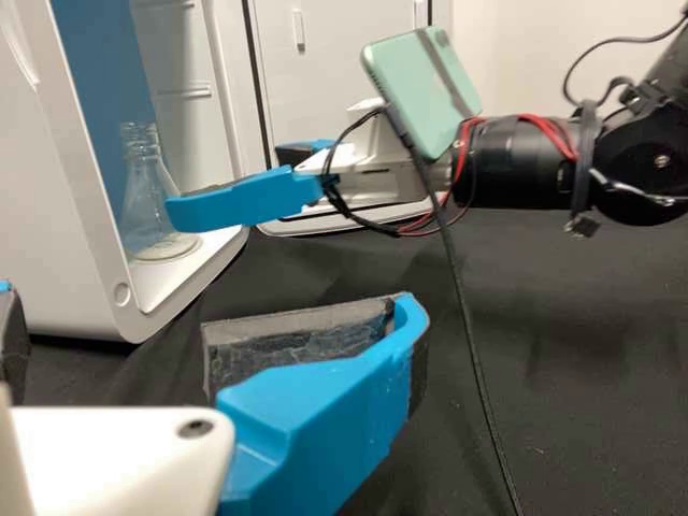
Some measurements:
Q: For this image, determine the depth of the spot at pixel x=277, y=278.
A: 20.4 inches
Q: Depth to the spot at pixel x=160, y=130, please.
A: 22.1 inches
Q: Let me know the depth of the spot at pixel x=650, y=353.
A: 14.4 inches
